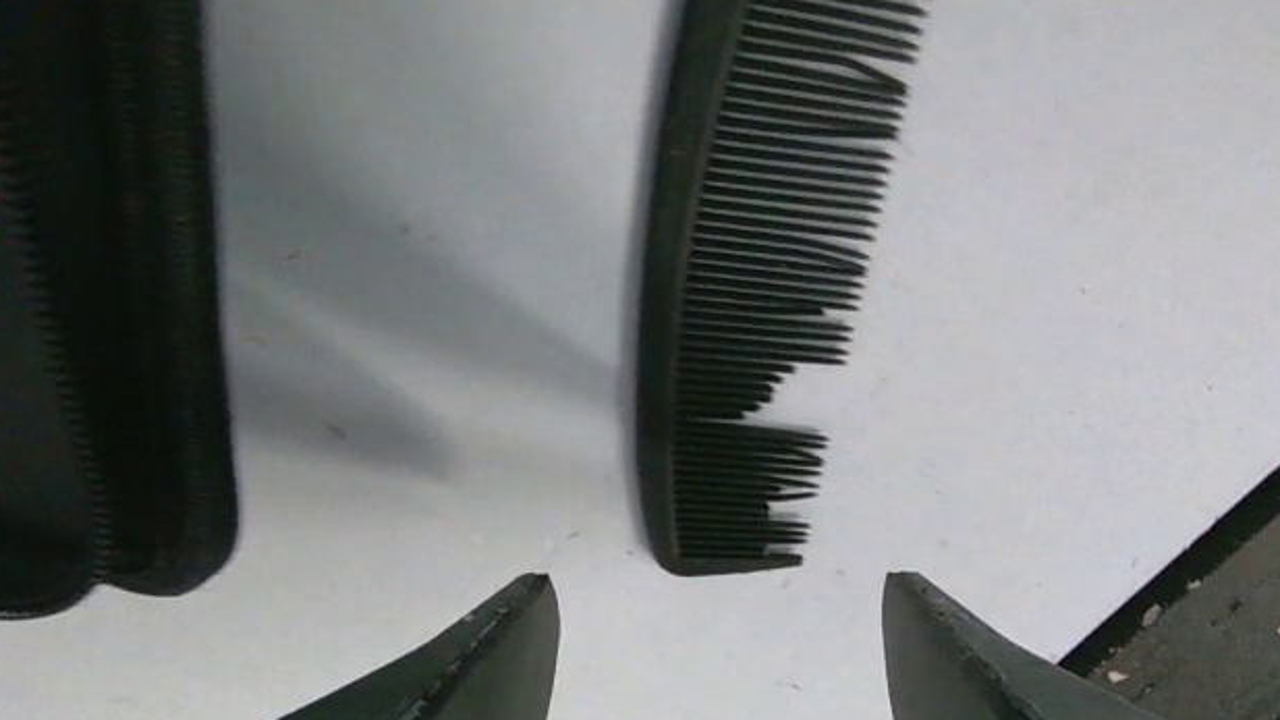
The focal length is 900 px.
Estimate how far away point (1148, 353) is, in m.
0.161
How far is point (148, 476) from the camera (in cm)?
11.3
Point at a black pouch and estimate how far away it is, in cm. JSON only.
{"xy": [38, 482], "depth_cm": 11.9}
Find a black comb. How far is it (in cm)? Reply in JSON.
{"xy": [783, 94], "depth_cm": 13.2}
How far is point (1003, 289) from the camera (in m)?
0.152
